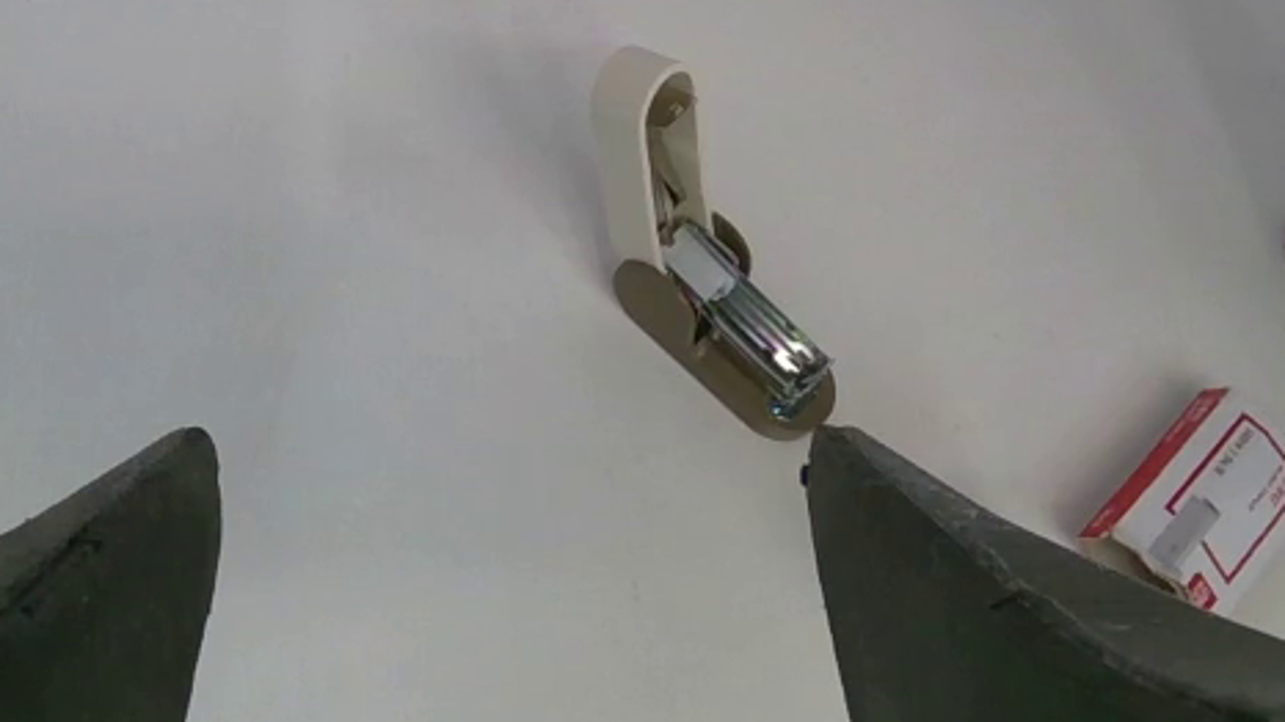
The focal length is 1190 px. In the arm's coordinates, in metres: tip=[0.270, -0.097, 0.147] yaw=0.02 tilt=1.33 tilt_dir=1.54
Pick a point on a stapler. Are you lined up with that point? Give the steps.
Stapler: at (704, 279)
Spot straight below the gripper: (398, 648)
Offset right in the image ≈ 0.071 m
Offset up in the image ≈ 0.090 m
Image right, in the arm's axes = (cos(yaw), sin(yaw)) = (cos(0.02), sin(0.02)) = (1.000, 0.020)
Image up, in the arm's axes = (-sin(yaw), cos(yaw)) = (-0.020, 1.000)
Move = offset right × image right + offset up × image up = 0.071 × (1.000, 0.020) + 0.090 × (-0.020, 1.000) = (0.069, 0.091) m
New position = tip + move = (0.270, -0.097) + (0.069, 0.091) = (0.339, -0.006) m
Length of the move = √(0.069² + 0.091²) = 0.114 m
Lined up (within 0.02 m)? 0.114 ≥ 0.02, so no
